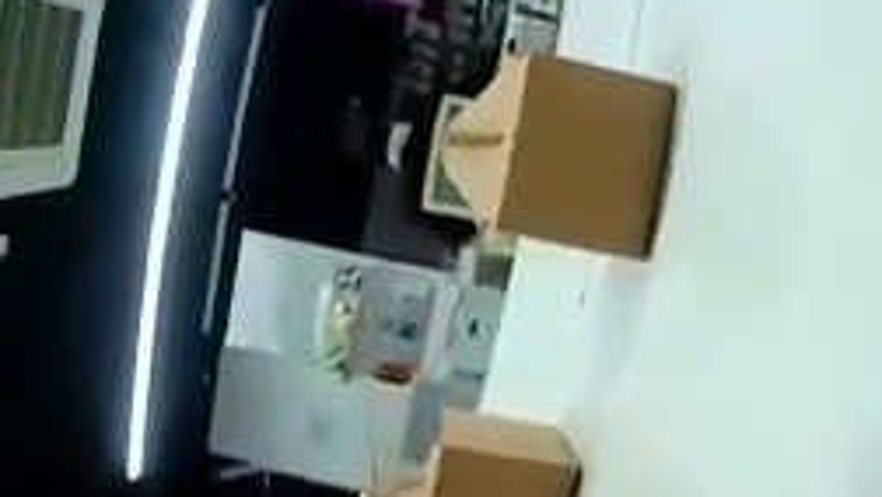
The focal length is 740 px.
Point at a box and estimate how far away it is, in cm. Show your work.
Location: (558, 155)
Edge pixels: (539, 236), (576, 61)
Span in the image = √((576 − 539)² + (236 − 61)²) = 179 px
Physical span ≈ 9.3 cm
Depth = focal length × physical span ÷ span in the image = 740 × 9.3 ÷ 179 = 38.4 cm
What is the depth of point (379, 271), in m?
4.184
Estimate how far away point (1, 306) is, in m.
2.694
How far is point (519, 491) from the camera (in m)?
0.401
